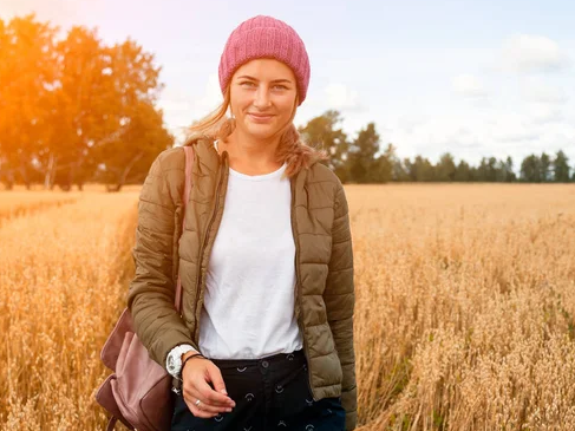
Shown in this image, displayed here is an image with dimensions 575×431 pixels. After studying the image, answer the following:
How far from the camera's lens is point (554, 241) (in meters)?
9.10

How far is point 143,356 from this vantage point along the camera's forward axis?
1943 millimetres

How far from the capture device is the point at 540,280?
20.3 ft

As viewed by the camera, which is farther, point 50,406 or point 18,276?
point 18,276

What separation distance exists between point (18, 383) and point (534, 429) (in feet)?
10.8

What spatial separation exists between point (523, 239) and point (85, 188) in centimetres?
5946

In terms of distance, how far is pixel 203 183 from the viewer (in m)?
1.88

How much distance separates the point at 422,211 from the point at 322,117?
5843cm

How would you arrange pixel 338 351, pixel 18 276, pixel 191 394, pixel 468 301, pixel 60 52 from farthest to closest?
pixel 60 52 > pixel 18 276 > pixel 468 301 > pixel 338 351 > pixel 191 394

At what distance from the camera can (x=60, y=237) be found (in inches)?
366

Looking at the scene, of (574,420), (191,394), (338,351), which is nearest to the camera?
(191,394)

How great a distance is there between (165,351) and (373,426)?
2.14 m

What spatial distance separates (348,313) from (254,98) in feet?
2.78

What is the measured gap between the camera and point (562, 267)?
6623mm

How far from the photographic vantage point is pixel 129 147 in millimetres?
45602

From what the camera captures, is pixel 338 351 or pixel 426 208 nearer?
pixel 338 351

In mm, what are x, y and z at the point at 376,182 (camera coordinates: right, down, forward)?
(11290, -4215, 71800)

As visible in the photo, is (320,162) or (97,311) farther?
(97,311)

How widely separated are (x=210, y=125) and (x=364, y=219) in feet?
36.0

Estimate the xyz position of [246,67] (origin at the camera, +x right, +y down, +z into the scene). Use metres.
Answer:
(-0.14, -0.49, 1.87)

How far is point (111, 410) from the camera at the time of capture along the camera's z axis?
203 centimetres

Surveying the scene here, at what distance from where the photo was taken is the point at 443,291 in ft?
16.9

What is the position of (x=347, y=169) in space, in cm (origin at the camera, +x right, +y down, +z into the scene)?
(764, -584, 7145)
